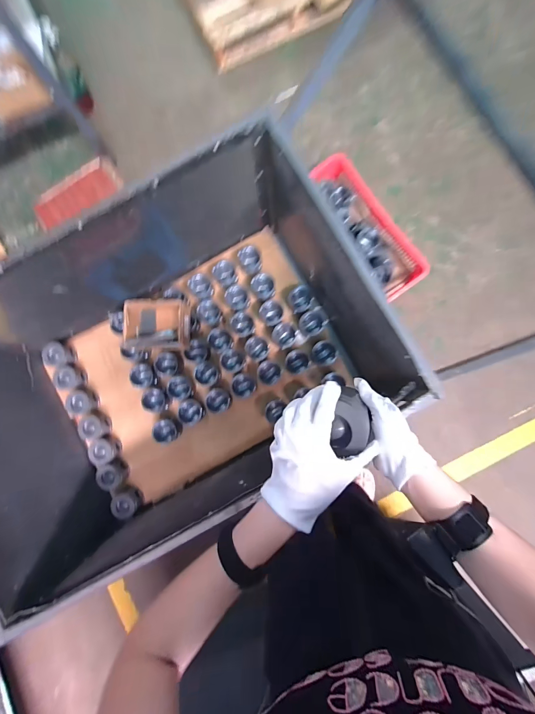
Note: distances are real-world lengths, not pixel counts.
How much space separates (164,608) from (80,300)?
112.6cm

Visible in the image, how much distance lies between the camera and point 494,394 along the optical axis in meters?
1.27

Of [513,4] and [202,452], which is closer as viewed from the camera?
[202,452]

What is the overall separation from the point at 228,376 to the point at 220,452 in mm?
285

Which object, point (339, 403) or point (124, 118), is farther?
point (124, 118)

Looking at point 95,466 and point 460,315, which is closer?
point 95,466

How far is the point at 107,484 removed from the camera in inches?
41.72

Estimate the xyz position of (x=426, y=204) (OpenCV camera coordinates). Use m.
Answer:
(0.691, -0.662, 1.345)

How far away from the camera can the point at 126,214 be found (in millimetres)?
809

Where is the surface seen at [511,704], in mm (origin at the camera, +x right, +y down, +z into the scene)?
(168, 239, 213)

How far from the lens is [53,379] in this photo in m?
1.13

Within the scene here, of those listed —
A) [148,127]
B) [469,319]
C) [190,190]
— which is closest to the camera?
[190,190]

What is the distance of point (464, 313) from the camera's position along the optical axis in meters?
1.27

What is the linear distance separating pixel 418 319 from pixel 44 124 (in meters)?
1.89

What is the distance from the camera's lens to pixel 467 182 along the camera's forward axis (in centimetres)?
139.2

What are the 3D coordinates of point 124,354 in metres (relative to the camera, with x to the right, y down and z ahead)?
(-0.514, -0.010, 1.108)

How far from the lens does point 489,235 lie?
119.4 centimetres

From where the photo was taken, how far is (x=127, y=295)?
1.12 m

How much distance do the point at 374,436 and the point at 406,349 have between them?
1.104 ft

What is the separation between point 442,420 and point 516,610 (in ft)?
3.47

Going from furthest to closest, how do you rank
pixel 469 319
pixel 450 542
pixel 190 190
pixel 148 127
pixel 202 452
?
pixel 148 127
pixel 469 319
pixel 202 452
pixel 190 190
pixel 450 542

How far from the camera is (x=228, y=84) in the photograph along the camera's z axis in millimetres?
1422

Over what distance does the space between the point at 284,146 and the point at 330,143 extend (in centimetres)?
87.2
